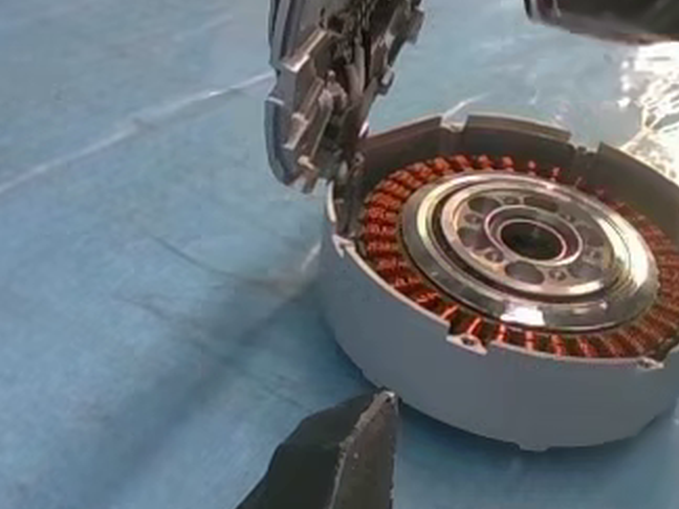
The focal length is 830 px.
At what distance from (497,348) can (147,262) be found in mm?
94

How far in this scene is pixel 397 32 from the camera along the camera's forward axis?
180 mm

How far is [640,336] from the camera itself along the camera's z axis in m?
0.16

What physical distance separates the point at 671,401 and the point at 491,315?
47 millimetres

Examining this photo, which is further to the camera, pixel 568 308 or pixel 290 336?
pixel 290 336

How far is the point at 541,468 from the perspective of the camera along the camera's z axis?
0.16 meters

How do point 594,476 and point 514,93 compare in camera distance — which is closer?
point 594,476

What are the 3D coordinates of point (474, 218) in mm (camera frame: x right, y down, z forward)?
(30, -8, 183)

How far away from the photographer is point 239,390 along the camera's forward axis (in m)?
0.17

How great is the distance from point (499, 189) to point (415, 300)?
0.05 metres

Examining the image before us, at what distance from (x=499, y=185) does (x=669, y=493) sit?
8.1 cm

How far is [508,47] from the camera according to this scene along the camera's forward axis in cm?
35.0

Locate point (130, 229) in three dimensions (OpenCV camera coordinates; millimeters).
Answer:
(-51, -6, 215)

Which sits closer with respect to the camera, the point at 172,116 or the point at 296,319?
the point at 296,319

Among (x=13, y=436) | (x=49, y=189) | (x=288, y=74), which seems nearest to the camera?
(x=288, y=74)

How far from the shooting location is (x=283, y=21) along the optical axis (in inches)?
5.28

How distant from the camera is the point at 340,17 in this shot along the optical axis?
0.15 m

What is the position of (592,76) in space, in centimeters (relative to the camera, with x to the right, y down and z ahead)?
(10.4, -7.4, 33.6)

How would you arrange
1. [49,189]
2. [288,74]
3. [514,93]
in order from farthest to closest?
[514,93], [49,189], [288,74]

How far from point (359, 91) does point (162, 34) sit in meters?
0.16

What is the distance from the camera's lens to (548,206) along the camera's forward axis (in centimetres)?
19.2

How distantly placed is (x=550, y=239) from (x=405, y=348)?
4.9cm

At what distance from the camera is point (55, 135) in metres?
0.25
